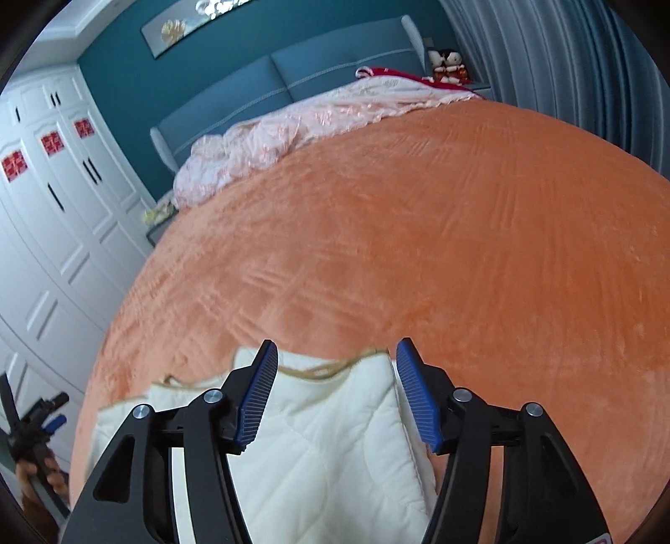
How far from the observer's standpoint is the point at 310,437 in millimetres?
200

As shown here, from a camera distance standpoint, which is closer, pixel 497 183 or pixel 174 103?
pixel 497 183

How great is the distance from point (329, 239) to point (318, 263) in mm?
60

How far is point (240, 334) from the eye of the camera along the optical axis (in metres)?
0.367

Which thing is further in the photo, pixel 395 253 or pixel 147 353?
pixel 147 353

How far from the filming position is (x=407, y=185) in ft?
1.582

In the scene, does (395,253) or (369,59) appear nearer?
(395,253)

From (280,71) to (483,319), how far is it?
67.08 inches

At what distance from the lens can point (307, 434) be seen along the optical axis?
0.203 metres

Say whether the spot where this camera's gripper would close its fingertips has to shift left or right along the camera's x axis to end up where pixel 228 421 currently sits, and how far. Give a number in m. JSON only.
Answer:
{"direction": "left", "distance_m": 0.034}

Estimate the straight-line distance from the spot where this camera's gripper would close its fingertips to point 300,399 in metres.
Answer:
0.137

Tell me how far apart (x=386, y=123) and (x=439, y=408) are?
110.8cm

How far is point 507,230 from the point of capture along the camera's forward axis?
0.990 ft

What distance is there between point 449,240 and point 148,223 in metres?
2.073

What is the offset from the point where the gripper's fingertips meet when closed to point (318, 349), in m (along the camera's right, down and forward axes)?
(-0.023, 0.043, 0.165)

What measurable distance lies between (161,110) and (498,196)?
2015mm

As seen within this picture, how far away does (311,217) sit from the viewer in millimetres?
529

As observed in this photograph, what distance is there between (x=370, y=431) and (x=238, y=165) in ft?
4.065

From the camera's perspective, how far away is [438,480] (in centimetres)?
14.8

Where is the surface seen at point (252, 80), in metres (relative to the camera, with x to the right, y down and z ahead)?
(-0.520, -1.233, 1.188)

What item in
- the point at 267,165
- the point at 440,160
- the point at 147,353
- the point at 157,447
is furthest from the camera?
the point at 267,165

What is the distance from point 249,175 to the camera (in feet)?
3.563

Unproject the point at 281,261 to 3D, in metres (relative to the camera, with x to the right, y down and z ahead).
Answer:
(-0.099, -0.033, 0.456)

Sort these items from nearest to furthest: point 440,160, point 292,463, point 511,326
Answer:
point 292,463, point 511,326, point 440,160

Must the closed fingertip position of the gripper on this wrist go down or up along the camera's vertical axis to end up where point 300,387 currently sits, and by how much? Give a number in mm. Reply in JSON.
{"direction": "down", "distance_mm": 72}

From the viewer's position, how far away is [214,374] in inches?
12.93

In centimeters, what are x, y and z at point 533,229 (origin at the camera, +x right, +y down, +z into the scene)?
(27.5, -7.2, 28.3)
